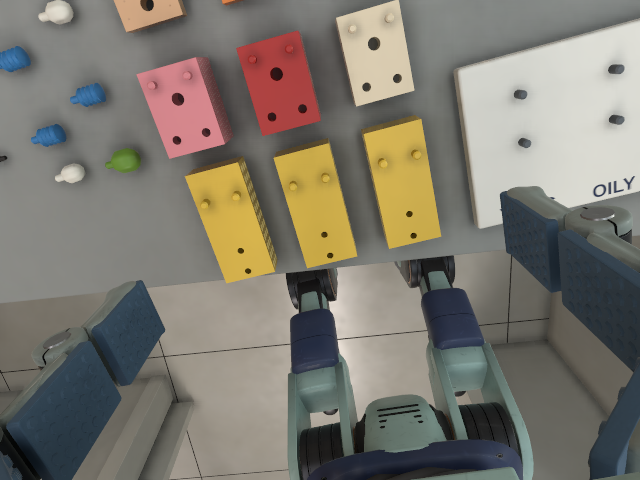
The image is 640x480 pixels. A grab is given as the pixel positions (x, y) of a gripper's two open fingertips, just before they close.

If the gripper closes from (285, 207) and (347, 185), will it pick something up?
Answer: Yes

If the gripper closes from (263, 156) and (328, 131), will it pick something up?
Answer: No

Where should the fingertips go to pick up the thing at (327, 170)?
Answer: [[282, 211], [354, 193]]

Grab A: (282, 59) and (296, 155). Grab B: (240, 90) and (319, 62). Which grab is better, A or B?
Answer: B

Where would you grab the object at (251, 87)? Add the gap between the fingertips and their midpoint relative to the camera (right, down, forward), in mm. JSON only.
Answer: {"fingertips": [[242, 94], [322, 72]], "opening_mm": 77, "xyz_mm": [-35, -144, 406]}

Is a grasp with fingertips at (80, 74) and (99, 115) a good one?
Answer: Yes

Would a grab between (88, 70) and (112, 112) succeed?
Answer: Yes

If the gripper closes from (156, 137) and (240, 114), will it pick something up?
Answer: Yes

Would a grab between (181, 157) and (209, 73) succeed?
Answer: No

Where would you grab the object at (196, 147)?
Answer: [[154, 124], [229, 88]]

